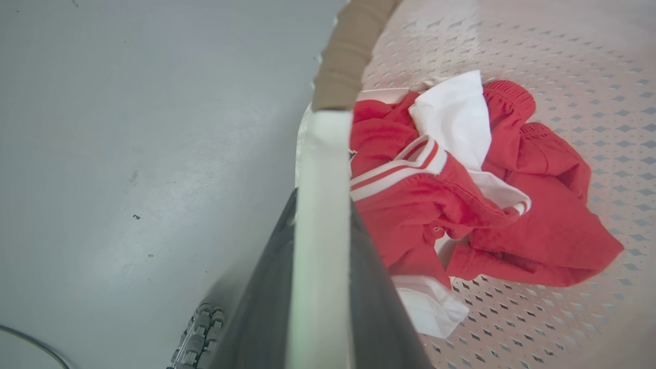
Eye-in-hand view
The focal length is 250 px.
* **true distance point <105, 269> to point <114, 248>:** 35 mm
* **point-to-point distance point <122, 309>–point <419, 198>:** 449 mm
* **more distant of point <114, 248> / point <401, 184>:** point <114, 248>
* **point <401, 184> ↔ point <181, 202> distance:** 324 mm
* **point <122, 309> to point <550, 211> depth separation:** 139 mm
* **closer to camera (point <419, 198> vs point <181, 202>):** point <419, 198>
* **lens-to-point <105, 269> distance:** 354 mm
